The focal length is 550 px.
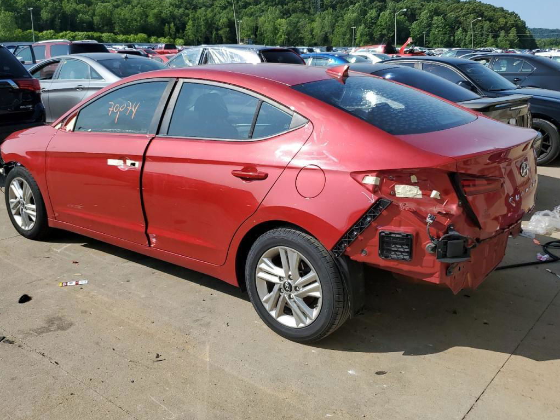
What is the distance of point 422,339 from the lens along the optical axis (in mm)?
3491

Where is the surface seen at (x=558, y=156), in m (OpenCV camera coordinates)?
(4.24, -0.82, 8.53)

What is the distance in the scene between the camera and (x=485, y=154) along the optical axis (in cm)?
313

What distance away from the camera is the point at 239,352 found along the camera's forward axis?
335cm

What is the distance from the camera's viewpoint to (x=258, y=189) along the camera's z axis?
334 cm

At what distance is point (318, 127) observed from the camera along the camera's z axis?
3.20 metres

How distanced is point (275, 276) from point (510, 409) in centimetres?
144

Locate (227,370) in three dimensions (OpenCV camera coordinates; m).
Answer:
(-0.29, 0.91, 3.16)

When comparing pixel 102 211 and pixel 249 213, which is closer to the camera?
pixel 249 213

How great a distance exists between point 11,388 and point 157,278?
155 cm

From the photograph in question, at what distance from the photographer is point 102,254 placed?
4926mm

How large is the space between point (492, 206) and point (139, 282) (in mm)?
2656

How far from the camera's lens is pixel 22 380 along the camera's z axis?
10.0 ft

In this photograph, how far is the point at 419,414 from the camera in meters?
2.79

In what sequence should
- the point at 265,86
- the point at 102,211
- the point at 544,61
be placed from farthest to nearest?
the point at 544,61, the point at 102,211, the point at 265,86

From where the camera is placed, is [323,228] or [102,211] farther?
[102,211]

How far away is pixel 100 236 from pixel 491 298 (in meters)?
3.05

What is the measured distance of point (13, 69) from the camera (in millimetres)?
7766

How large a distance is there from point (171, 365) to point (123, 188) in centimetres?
151

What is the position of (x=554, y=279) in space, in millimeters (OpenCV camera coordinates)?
(2144, 541, 4392)

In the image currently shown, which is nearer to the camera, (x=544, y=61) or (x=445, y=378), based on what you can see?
(x=445, y=378)

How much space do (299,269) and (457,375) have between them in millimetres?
1057

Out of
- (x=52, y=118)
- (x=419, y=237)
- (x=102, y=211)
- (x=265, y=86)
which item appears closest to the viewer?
(x=419, y=237)
